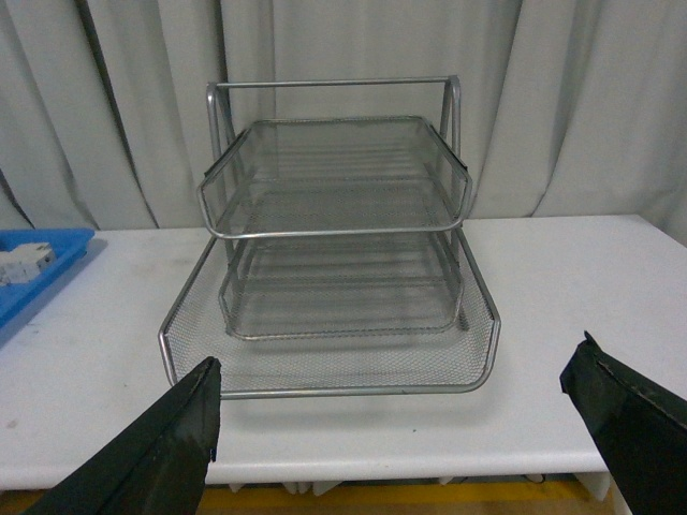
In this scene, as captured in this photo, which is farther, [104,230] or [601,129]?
[104,230]

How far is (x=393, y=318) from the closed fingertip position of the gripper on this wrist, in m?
0.442

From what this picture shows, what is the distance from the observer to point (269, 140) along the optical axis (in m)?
0.665

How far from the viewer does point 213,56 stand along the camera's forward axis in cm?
59.5

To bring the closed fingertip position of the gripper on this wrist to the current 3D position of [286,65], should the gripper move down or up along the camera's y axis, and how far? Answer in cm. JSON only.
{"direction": "up", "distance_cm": 30.6}

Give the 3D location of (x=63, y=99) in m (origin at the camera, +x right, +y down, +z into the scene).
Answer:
(-0.413, -0.241, 0.624)

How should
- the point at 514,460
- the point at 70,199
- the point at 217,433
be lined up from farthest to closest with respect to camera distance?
the point at 70,199, the point at 514,460, the point at 217,433

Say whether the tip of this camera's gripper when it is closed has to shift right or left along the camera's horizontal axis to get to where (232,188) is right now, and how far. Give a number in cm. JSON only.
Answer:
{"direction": "left", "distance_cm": 13.8}

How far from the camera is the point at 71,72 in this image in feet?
1.985

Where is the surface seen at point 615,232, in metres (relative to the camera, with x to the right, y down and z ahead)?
(0.458, -0.051, 0.715)

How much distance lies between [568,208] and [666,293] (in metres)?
0.228

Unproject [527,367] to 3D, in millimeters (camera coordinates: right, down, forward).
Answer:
(200, 114, 463)

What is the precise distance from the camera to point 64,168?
27.39 inches

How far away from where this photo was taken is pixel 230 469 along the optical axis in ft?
1.224

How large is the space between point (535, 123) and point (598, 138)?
0.106 meters

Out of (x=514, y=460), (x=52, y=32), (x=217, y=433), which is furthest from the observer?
(x=52, y=32)

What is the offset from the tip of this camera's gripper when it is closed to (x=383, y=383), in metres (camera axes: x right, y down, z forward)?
(0.022, 0.069, 0.222)

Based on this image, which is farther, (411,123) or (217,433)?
(411,123)

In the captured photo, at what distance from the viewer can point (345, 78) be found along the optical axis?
62.8cm

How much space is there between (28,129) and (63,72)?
0.119 metres

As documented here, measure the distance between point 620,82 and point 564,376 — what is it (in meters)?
0.686

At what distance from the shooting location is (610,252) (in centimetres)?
66.3

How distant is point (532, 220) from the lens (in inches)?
30.11

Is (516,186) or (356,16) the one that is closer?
(356,16)

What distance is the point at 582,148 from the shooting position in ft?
2.227

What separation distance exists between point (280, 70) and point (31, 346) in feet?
1.597

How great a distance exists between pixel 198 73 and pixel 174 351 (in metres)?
0.428
